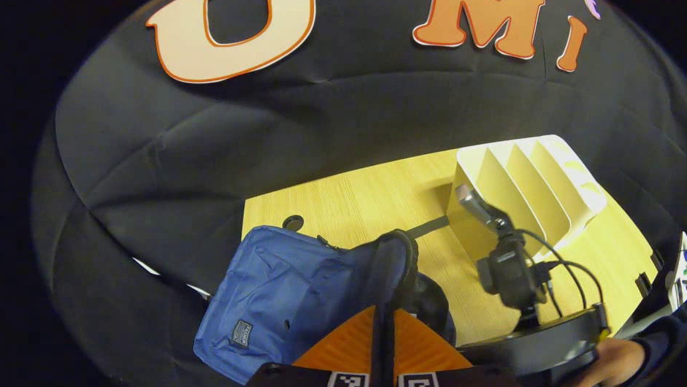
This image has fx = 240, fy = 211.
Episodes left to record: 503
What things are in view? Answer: A blue bag, a cream divided organizer, a gripper with orange fingers, a second device with cables, a hand, and cutout letters.
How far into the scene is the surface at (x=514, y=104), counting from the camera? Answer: about 0.519m
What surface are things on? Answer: They are on a light wood-grain table with black fabric behind it.
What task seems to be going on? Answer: Someone seems to be using grippers to handle a blue bag on a table.
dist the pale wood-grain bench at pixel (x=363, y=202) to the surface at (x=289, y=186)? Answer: about 0.232m
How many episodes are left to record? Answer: 503 episodes
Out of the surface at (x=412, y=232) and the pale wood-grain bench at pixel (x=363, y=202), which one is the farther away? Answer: the pale wood-grain bench at pixel (x=363, y=202)
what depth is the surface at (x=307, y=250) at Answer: about 0.388m
